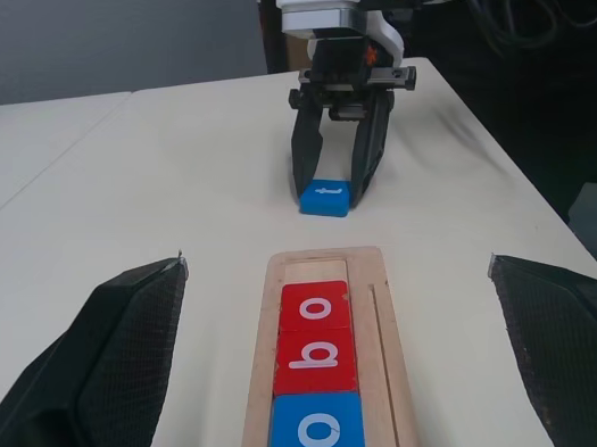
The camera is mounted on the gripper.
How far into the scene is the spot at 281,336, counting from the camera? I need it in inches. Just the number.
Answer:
7.1
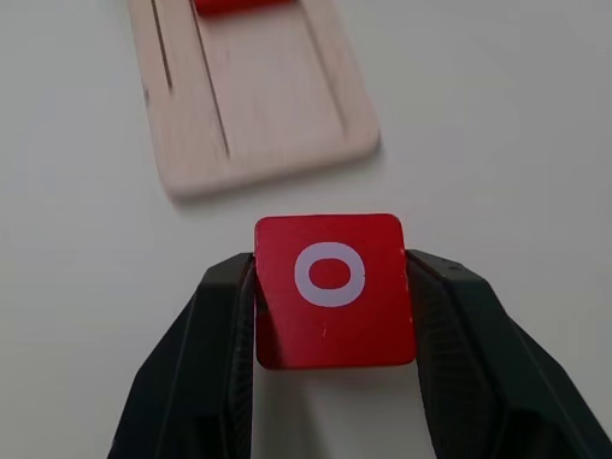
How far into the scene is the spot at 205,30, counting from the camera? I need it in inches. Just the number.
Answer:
5.7
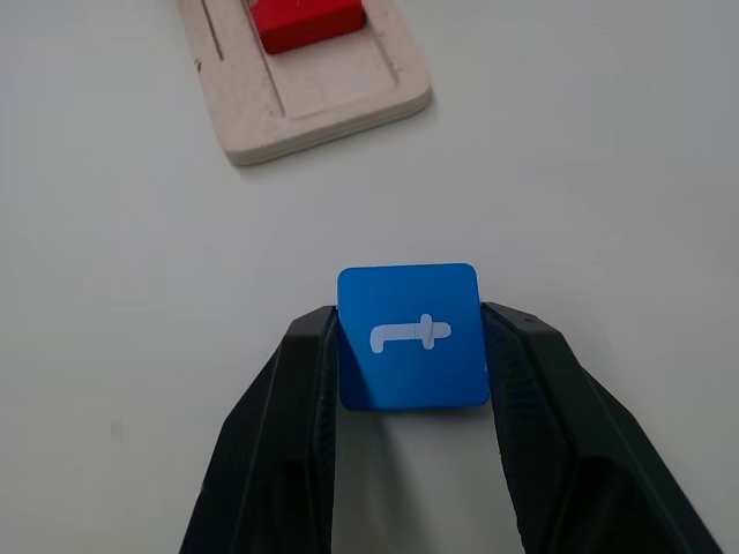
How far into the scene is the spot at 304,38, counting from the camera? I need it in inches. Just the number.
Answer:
5.3
